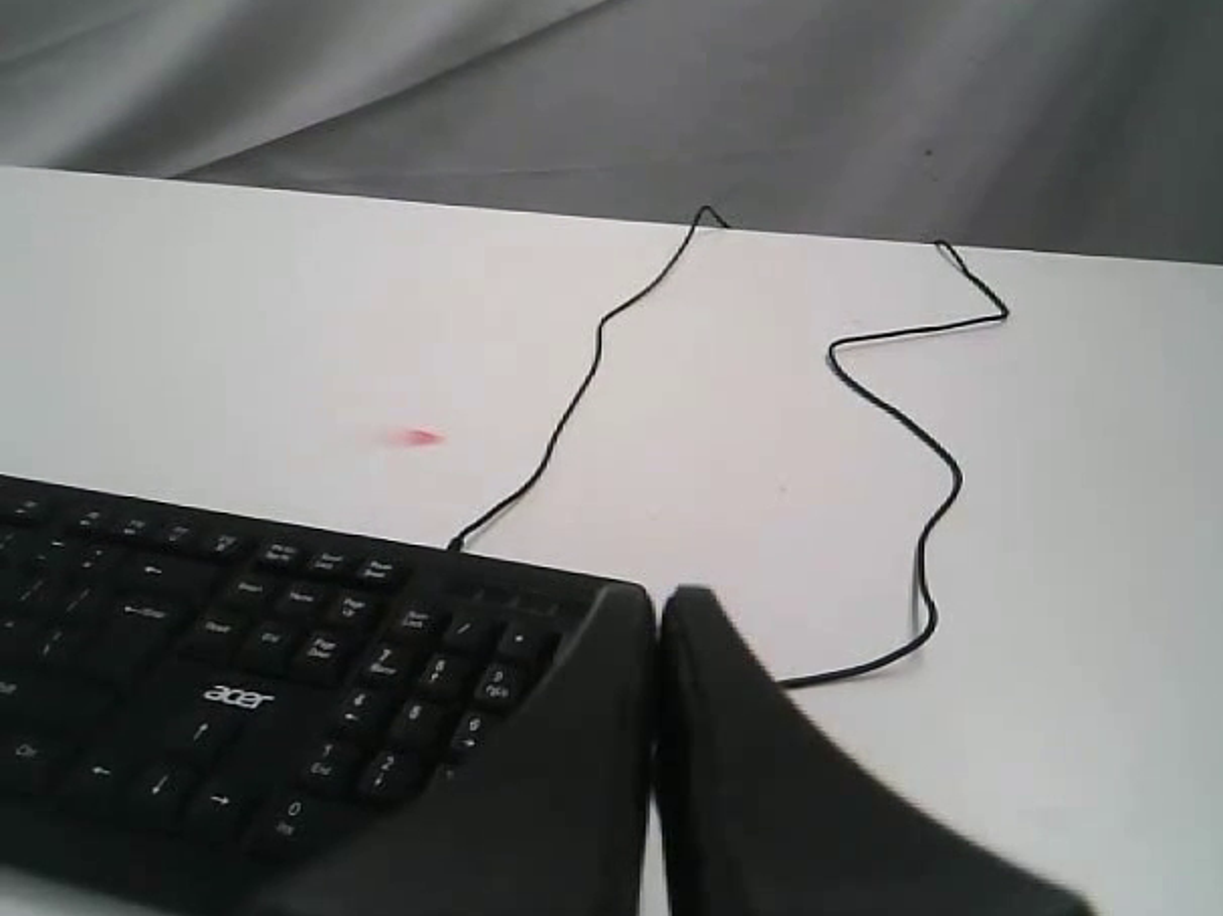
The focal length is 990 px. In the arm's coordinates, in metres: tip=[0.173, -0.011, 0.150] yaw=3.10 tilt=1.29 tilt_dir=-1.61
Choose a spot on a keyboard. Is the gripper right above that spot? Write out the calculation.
Keyboard: at (265, 664)
Where the gripper would land: below the image
Error right in the image: about -0.122 m
Error up in the image: about 0.138 m
Image right, in the arm's axes = (cos(yaw), sin(yaw)) = (cos(3.10), sin(3.10)) = (-0.999, 0.042)
Image up, in the arm's axes = (-sin(yaw), cos(yaw)) = (-0.042, -0.999)
Move = error right * image right + error up * image up = -0.122 * (-0.999, 0.042) + 0.138 * (-0.042, -0.999) = (0.116, -0.143) m
Target = tip + move = (0.173, -0.011) + (0.116, -0.143) = (0.289, -0.154) m
Length of the move = sqrt(0.116^2 + (-0.143)^2) = 0.184 m
Lined up (within 0.02 m)? 0.184 >= 0.02, so no
